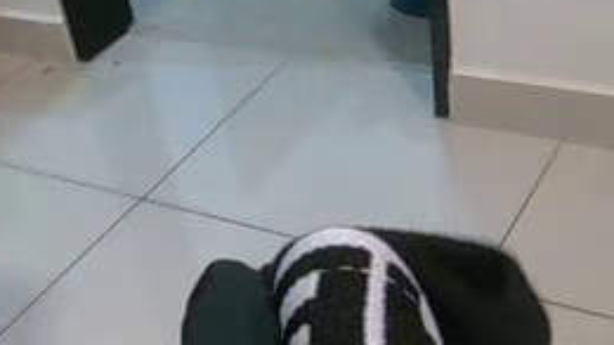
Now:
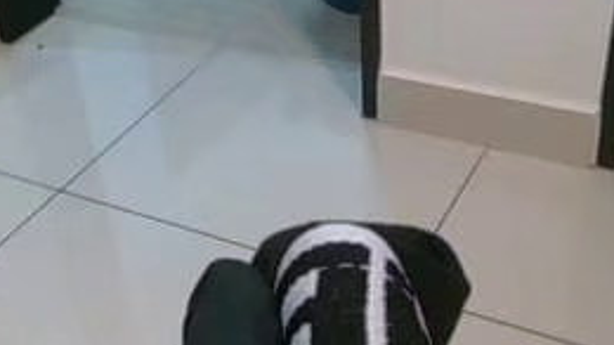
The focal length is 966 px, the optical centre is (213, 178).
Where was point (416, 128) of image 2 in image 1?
[489, 125]
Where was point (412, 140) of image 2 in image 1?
[485, 137]
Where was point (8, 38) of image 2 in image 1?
[85, 57]
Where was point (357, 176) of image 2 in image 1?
[431, 174]
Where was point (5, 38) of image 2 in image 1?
[83, 57]
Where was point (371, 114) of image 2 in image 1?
[444, 114]
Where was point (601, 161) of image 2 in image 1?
out of view
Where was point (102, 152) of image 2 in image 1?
[181, 161]
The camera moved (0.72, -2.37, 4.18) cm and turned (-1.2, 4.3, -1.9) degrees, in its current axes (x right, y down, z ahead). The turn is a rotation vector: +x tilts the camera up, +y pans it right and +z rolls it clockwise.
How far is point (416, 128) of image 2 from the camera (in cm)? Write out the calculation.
Match in image 1: (489, 125)
Lens distortion: small
Without the rotation = (489, 125) rotated by (1.2, -4.3, 1.9) degrees = (414, 114)
Shift in y = 114 − 128 = -14 px
Pixels from centre = 114 − 178 = -64 px
Depth = (focal length × move down − pixels from centre × move ahead) ÷ shift = (966 × (-2.37) − (-64) × 4.18) ÷ (-14) = (-2289.42 − (-267.52)) ÷ (-14) = -2021.9 ÷ (-14) = 144.4 cm
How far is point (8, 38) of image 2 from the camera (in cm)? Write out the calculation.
Match in image 1: (85, 57)
Lens distortion: small
Without the rotation = (85, 57) rotated by (1.2, -4.3, 1.9) degrees = (14, 29)
Shift in y = 29 − 38 = -9 px, too small to triangulate
Estimated depth ≈ 185.6 cm
